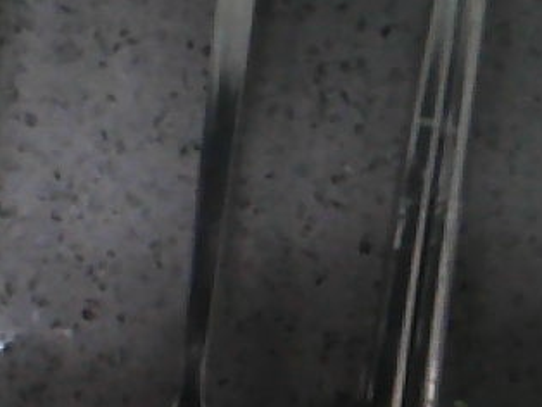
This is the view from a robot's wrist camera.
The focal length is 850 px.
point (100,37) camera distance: 16.0cm.
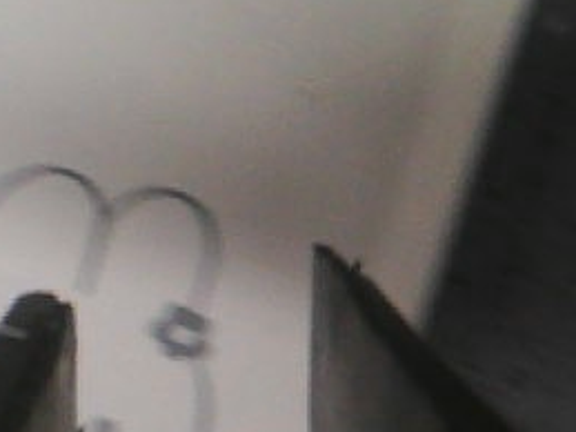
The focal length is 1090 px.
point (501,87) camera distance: 21.5cm.
